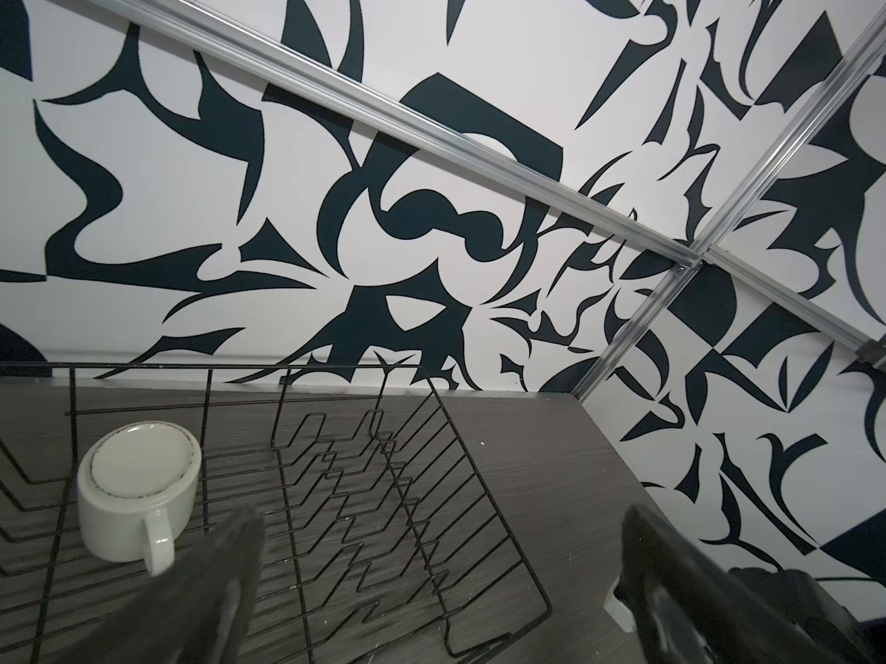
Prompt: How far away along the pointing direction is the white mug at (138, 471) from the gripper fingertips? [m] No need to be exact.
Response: 0.16 meters

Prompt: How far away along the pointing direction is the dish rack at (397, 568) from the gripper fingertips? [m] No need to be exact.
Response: 0.21 meters

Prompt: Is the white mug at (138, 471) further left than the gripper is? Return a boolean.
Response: true

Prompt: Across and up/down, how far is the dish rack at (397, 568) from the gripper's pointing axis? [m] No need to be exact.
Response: left by 0.05 meters, then down by 0.37 meters

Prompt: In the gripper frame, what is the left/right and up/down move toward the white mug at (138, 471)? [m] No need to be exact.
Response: left by 0.25 meters, then down by 0.15 meters

